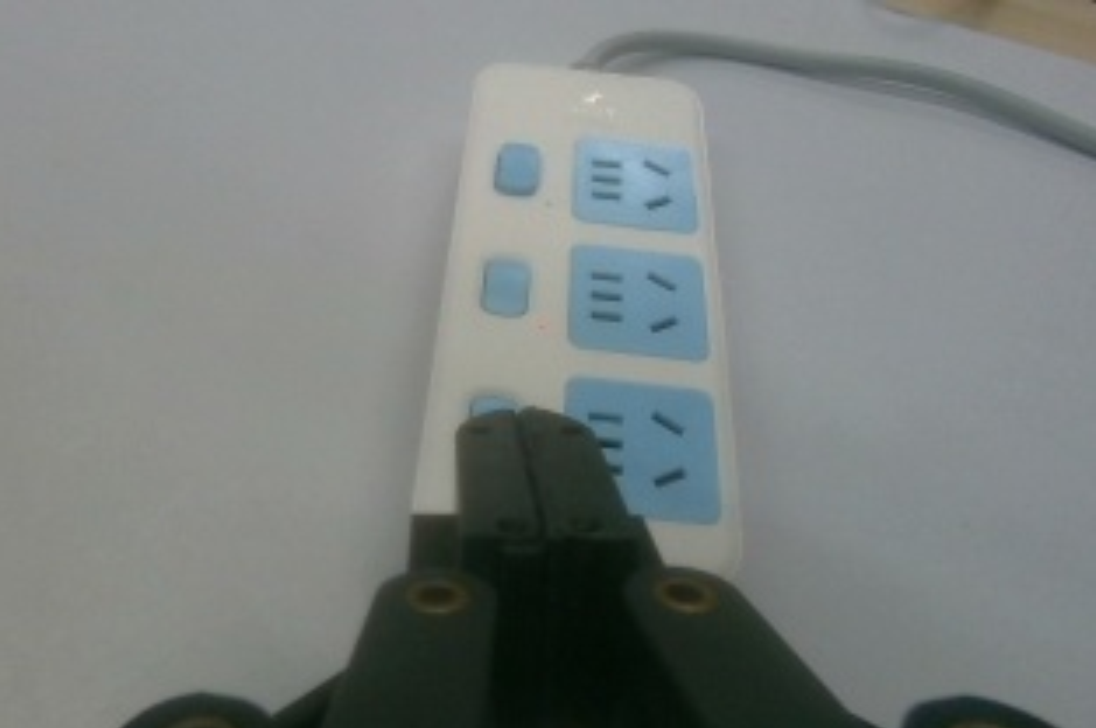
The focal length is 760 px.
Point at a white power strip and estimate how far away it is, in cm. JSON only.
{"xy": [583, 316], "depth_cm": 18.8}
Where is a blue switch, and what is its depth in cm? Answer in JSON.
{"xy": [516, 173], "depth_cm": 21.2}
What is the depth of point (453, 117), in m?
0.269
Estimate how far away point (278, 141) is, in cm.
25.8
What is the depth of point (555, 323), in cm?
18.7
